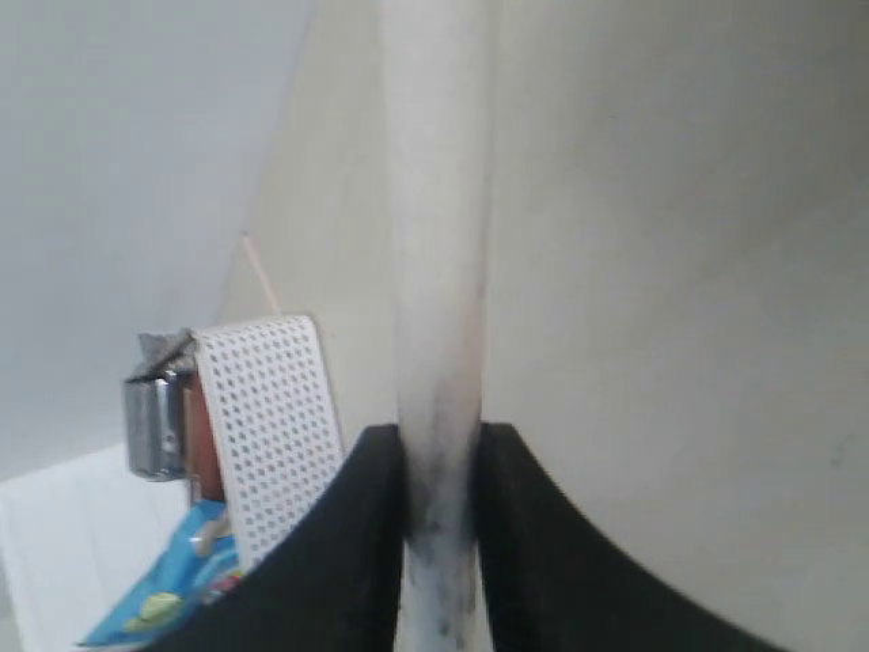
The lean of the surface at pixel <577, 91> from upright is 90°.
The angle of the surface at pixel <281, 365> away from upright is 4°.
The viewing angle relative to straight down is 56°.
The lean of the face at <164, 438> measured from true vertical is 31°.
